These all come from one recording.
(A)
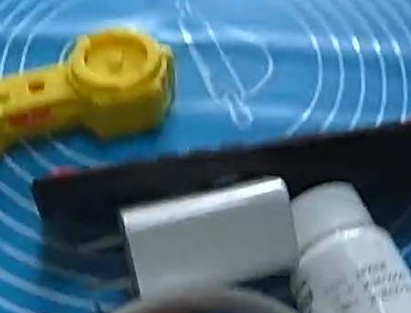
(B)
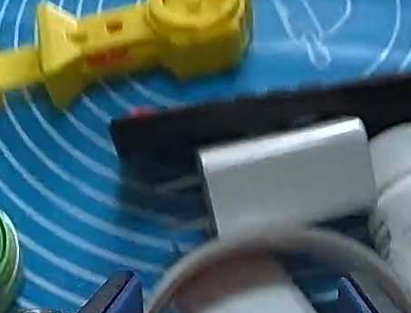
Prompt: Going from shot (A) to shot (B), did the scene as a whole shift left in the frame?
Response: No.

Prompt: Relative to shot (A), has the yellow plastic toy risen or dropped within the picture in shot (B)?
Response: Risen.

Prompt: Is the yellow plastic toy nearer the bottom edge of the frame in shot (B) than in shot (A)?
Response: No.

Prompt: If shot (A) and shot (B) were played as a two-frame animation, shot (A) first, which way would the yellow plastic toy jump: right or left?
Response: Right.

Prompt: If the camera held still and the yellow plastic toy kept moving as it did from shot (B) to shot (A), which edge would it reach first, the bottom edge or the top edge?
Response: The bottom edge.

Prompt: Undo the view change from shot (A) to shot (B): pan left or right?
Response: Right.

